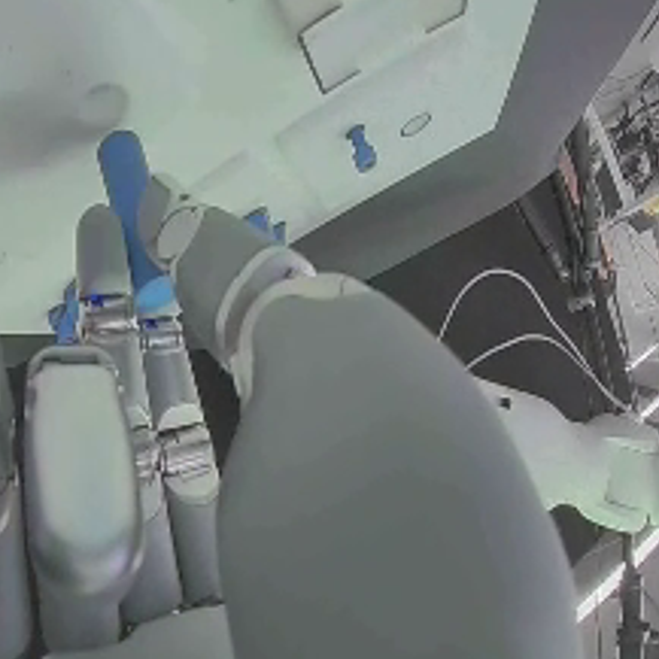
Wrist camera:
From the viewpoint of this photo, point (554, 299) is 73.5 cm away.
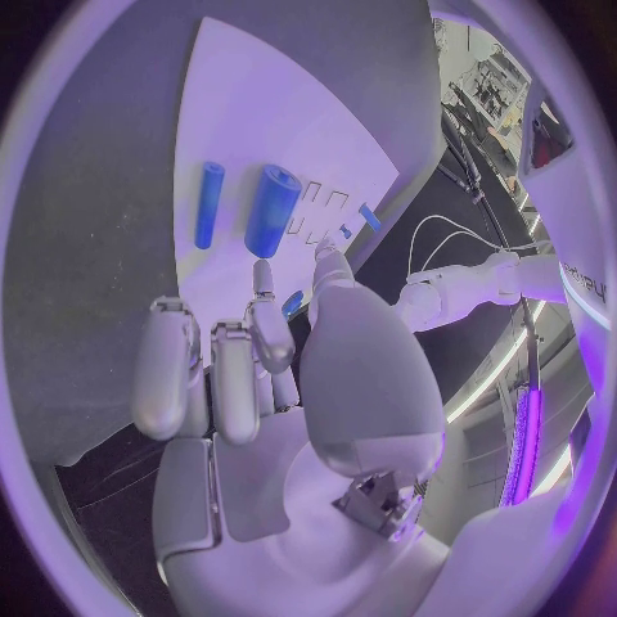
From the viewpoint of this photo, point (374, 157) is 19.9 cm away.
